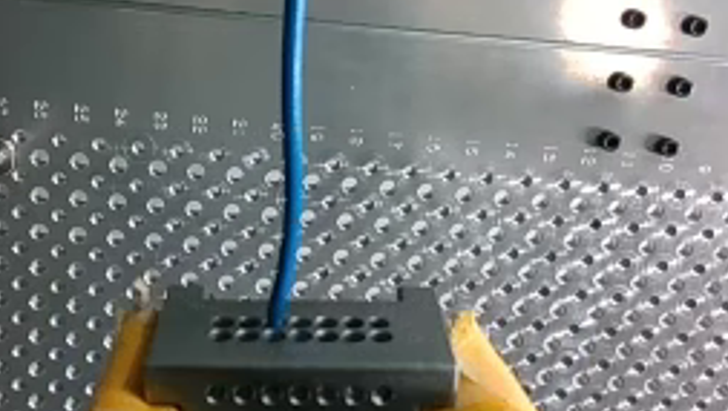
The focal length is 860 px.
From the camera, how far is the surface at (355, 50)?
429 millimetres
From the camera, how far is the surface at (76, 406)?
472 millimetres
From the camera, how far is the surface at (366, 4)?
423 millimetres
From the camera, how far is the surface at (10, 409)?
467 millimetres
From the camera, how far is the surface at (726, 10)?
441 millimetres
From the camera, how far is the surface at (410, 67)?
434 millimetres
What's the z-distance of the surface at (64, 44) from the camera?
415 millimetres
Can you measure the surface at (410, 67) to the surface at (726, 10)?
155 millimetres
